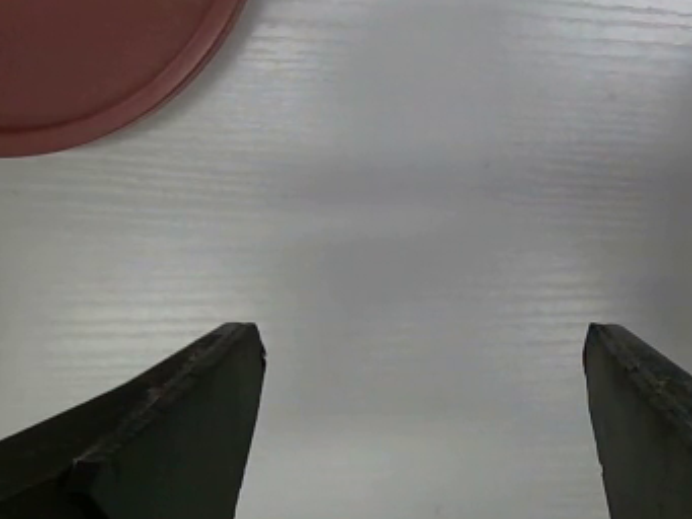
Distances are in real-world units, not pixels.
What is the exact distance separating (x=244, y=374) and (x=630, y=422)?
0.223ft

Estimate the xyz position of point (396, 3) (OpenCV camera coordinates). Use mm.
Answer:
(15, -73, 225)

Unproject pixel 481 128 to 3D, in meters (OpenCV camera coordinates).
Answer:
(0.040, -0.039, 0.233)

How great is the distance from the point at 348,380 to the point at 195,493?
13.9 cm

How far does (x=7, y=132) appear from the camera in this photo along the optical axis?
0.744 ft

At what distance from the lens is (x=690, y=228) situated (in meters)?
0.238

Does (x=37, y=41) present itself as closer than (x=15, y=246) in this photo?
Yes

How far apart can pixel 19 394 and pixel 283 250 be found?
0.094 metres

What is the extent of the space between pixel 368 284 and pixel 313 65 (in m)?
0.067

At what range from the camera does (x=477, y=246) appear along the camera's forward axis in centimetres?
24.2

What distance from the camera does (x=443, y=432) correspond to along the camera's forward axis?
259mm

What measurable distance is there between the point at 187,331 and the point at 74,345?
0.113ft

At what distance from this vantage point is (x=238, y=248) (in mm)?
245

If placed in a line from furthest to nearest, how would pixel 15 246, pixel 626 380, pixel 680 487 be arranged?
pixel 15 246
pixel 626 380
pixel 680 487

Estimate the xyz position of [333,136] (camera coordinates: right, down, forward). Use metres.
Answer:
(-0.003, -0.036, 0.235)

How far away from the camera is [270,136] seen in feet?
0.774

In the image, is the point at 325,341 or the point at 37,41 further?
the point at 325,341

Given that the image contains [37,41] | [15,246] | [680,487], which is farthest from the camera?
[15,246]

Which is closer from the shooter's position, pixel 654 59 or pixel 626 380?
pixel 626 380

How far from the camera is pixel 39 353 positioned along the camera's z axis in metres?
0.256

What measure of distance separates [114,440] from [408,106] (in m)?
0.159

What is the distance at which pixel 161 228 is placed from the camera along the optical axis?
24.4cm

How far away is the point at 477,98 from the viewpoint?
9.07 inches
